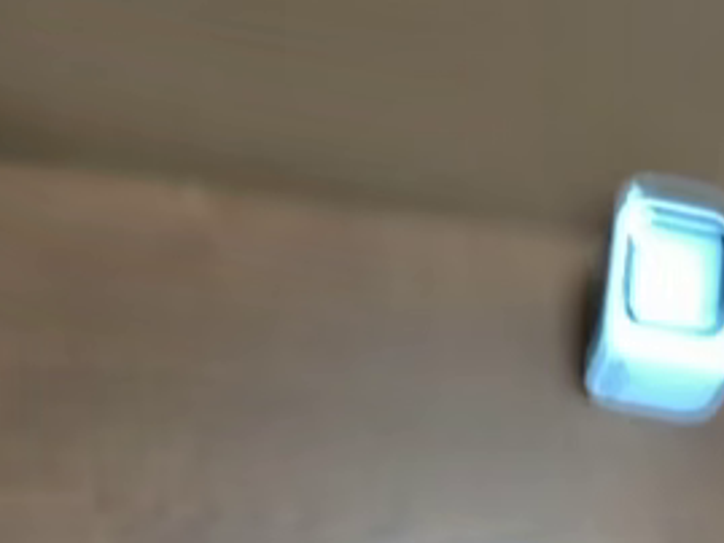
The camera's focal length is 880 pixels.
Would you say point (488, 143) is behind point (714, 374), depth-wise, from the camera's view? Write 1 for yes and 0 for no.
1

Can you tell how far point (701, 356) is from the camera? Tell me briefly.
Looks like 54 centimeters.

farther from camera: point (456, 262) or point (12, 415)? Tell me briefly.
Point (456, 262), it's more distant.

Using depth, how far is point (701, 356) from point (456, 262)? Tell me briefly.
It's about 18 centimeters.

